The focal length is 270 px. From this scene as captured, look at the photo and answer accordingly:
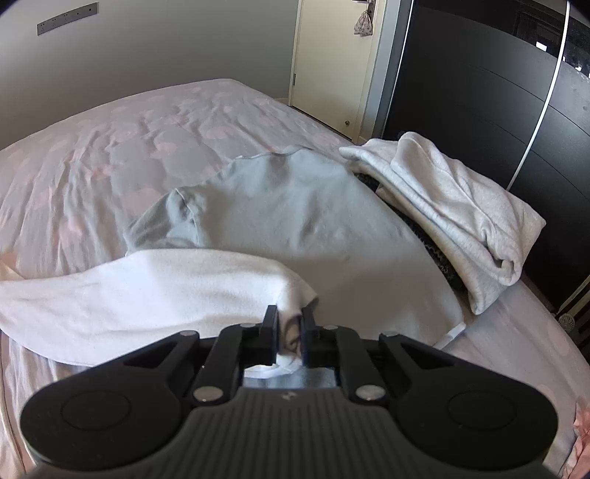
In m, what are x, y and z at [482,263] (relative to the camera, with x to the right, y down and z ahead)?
(0.210, 0.017, 0.247)

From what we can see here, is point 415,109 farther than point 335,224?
Yes

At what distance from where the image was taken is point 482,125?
1.020 m

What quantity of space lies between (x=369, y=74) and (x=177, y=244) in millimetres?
1684

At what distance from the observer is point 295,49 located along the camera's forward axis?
1818 millimetres

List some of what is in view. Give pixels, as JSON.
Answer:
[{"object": "white sleeve", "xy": [148, 287]}]

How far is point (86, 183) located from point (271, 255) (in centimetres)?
49.5

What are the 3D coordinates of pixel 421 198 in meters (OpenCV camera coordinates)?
(0.155, -0.058, 0.299)

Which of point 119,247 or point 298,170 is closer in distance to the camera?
point 298,170

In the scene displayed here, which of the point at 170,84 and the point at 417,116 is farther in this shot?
the point at 170,84

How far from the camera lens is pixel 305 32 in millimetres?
1643

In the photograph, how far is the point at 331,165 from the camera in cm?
29.8

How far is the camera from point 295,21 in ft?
5.373

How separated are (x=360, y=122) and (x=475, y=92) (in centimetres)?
80.8

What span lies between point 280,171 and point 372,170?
0.410 ft

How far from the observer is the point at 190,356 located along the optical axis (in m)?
0.074

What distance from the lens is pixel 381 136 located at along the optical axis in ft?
5.319

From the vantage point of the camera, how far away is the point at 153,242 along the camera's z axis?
234mm
